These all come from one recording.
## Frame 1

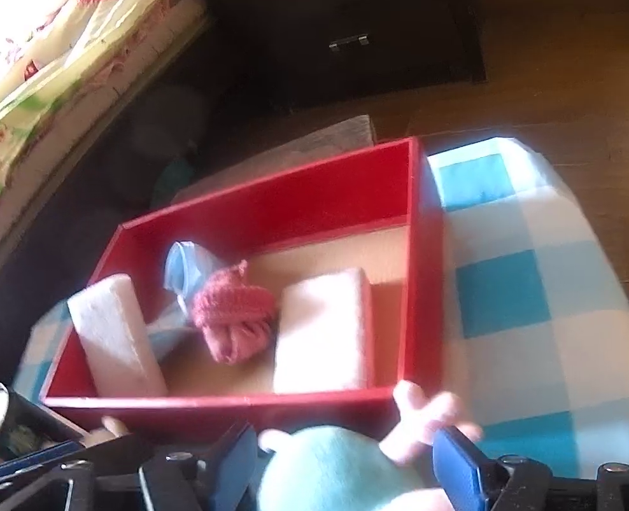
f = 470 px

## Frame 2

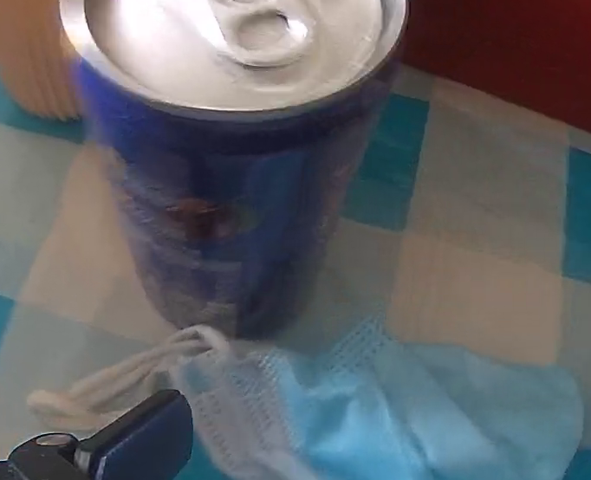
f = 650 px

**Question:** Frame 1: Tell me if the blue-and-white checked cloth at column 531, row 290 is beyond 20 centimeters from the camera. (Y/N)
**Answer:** Y.

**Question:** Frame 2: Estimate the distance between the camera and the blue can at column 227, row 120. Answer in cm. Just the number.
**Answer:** 9.1

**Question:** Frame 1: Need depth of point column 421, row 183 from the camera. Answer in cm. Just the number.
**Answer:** 28.6

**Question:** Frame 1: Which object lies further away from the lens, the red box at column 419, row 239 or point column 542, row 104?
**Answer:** point column 542, row 104

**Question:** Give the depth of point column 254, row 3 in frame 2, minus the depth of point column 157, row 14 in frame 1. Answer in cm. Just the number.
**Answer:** -75.4

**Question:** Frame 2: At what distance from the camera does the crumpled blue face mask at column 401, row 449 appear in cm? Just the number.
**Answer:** 16.0

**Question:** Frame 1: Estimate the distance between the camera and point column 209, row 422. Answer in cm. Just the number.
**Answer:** 25.5

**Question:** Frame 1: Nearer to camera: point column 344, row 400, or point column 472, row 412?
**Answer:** point column 344, row 400

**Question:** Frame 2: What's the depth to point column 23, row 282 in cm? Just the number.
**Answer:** 18.7

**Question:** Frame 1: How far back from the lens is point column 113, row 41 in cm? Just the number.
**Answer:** 75.1

